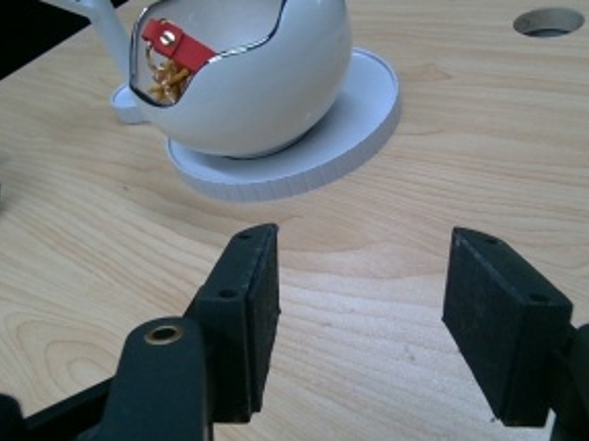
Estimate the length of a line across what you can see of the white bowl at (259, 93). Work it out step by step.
Actual span ≈ 12.3 cm
Opposite edges: (130, 78), (343, 78)
Span in pixels = 343 - 130 = 213 px
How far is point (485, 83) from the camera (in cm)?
30.3
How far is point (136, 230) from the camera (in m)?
0.281
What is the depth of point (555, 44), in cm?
31.8
